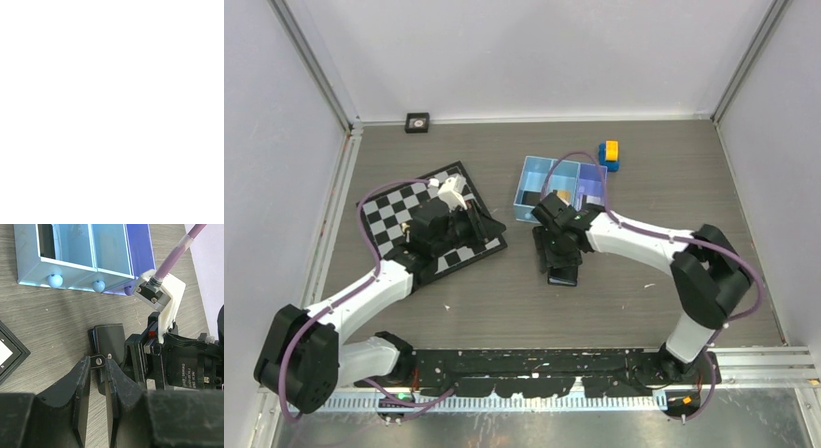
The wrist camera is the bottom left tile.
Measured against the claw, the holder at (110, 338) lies right.
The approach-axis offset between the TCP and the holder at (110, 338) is 13 cm.
